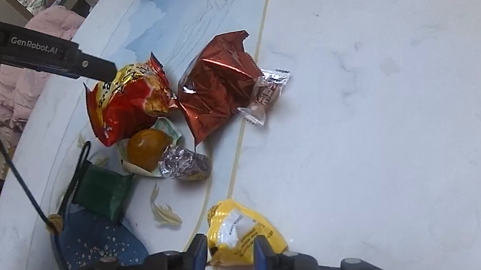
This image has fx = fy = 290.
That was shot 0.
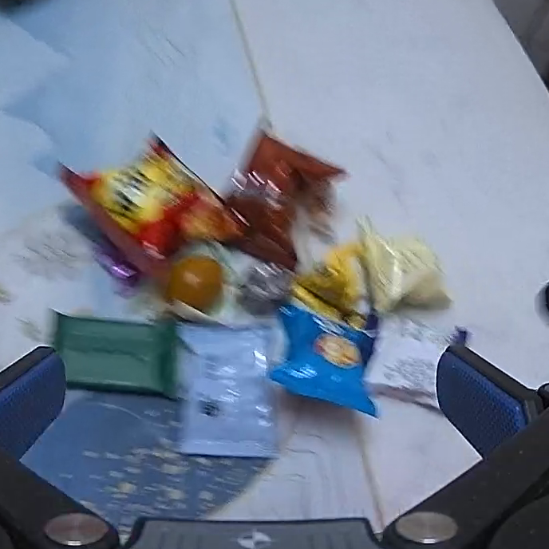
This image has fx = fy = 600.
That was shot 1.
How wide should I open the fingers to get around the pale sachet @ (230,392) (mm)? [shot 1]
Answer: 60
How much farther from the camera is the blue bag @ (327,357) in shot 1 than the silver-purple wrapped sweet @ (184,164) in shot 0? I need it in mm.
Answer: 131
